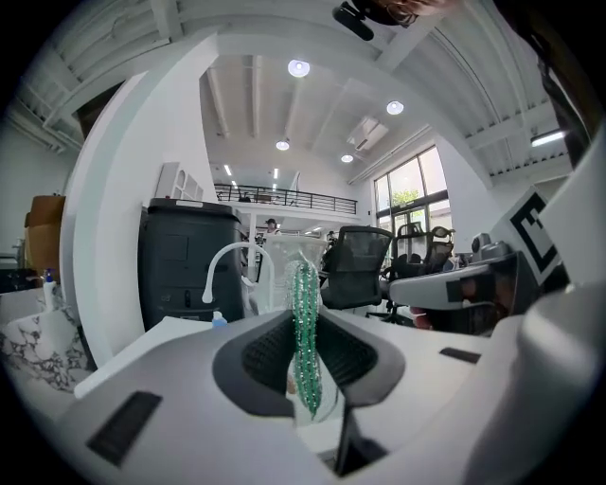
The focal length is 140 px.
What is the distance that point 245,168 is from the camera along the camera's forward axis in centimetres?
543.9

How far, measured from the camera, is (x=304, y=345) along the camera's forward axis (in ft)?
0.303

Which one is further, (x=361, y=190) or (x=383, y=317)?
(x=361, y=190)

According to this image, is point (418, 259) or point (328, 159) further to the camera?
point (328, 159)

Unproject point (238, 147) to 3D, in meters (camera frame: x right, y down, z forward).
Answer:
(-2.703, -3.853, 5.007)

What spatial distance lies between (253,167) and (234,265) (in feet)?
19.792

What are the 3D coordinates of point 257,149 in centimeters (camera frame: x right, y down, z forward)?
(-195.5, -384.5, 528.1)

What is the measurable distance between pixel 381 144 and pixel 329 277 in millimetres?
6517

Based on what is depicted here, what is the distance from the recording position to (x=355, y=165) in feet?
21.920

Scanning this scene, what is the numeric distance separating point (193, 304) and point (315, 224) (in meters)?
6.512

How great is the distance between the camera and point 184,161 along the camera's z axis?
5.389ft

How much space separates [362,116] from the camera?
3.899m

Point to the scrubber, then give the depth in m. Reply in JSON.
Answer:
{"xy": [305, 332], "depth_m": 0.092}

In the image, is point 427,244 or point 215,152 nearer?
point 427,244

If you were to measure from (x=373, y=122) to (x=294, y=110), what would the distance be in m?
2.845

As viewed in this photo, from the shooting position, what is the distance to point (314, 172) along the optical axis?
21.251 ft

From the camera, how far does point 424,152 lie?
12.530 ft

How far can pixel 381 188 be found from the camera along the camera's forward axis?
20.310 ft
